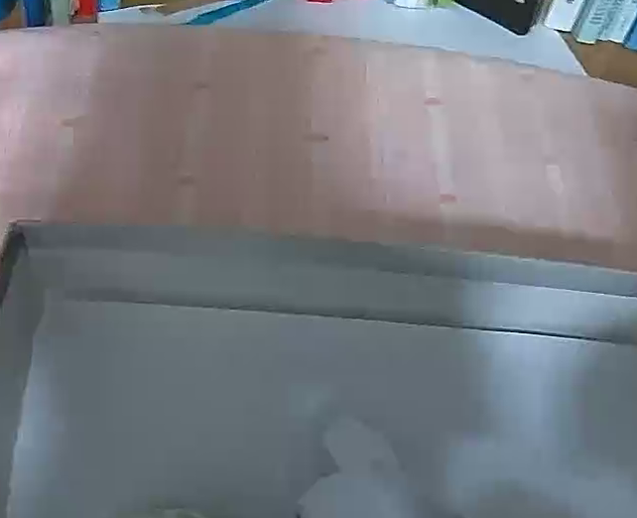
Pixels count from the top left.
* **Euclidean point x=163, y=74–point x=472, y=340 (cm):** 14.8
* **sensor-to-point x=108, y=107 distance (cm):** 25.0
* **point x=82, y=199 / point x=372, y=511 distance (cm):** 13.7
* **point x=587, y=224 camera range (cm):** 25.1
* **more distant: point x=82, y=199 or point x=163, y=74:** point x=163, y=74
* **nearest pick (point x=372, y=511, point x=472, y=340):** point x=372, y=511
* **point x=515, y=452 observed depth (cm):** 19.1
